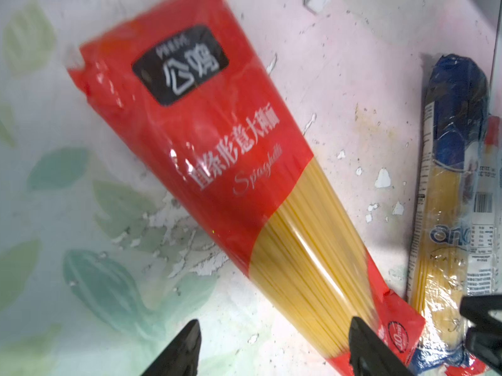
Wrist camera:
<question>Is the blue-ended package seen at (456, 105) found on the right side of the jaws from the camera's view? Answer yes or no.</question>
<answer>Yes</answer>
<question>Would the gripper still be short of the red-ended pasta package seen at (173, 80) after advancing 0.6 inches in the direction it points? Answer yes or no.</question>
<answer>Yes</answer>
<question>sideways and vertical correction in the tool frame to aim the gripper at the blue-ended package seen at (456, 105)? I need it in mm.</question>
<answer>158 right, 75 up</answer>
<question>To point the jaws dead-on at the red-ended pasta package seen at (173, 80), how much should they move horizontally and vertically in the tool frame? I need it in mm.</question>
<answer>42 left, 90 up</answer>
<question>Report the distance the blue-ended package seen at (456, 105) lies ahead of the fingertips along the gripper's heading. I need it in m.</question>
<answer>0.137</answer>
